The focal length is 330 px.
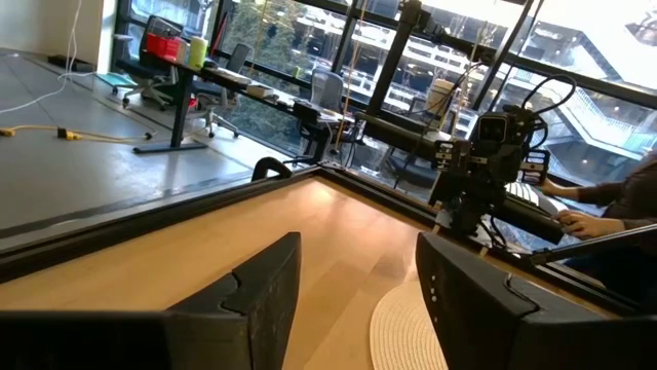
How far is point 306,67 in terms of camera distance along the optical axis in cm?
400.9

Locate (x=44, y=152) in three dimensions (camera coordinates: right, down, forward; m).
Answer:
(-2.038, -0.251, 2.334)

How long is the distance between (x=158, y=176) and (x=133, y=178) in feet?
0.614

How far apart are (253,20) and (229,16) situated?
354 mm

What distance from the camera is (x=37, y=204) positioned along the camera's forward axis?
1805mm

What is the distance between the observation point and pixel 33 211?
1.743 meters

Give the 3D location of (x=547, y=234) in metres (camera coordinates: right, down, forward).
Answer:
(0.657, 0.142, 1.002)

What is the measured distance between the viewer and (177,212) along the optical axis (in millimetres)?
435

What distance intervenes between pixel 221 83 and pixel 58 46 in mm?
3551

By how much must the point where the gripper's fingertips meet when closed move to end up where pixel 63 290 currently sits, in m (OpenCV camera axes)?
(-0.240, 0.069, 0.172)

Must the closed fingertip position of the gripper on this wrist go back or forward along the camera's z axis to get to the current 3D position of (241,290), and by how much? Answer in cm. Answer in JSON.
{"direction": "back", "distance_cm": 4.3}

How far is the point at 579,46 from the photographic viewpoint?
2.966 m

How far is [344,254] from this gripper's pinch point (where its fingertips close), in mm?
414

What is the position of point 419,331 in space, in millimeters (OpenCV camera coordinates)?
(106, 172, 398)

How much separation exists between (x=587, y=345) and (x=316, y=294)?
374mm

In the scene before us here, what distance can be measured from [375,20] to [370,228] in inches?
134.50

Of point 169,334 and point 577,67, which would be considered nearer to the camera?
point 169,334

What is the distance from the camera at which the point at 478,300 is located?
70mm

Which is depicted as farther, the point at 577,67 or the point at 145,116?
the point at 145,116

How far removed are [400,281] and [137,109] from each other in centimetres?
440.8

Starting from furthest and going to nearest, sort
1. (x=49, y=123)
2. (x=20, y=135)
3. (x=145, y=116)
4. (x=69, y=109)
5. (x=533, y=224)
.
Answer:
(x=145, y=116), (x=69, y=109), (x=49, y=123), (x=20, y=135), (x=533, y=224)

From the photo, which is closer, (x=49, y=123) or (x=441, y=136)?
(x=441, y=136)

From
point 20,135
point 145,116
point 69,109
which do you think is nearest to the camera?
point 20,135

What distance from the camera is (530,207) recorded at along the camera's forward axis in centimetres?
102.5

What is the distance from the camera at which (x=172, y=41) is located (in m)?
2.608

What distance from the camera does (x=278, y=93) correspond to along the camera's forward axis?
8.177 ft

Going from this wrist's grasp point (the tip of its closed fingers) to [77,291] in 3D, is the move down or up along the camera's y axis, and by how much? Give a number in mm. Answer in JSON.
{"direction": "down", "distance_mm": 71}
